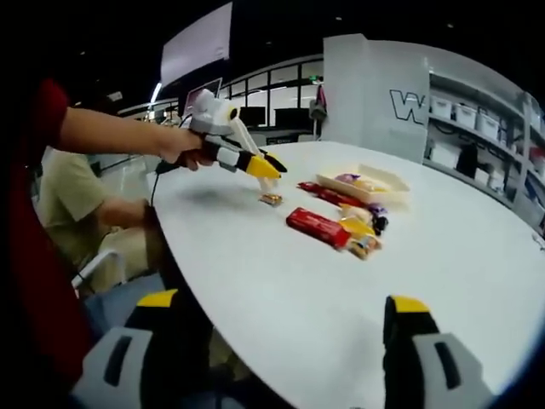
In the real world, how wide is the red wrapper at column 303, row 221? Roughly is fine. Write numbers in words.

One inch

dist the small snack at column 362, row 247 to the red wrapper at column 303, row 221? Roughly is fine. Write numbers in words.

Three inches

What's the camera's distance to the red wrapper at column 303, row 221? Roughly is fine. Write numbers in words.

Nine inches

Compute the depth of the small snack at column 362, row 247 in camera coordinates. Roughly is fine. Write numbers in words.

Seven inches

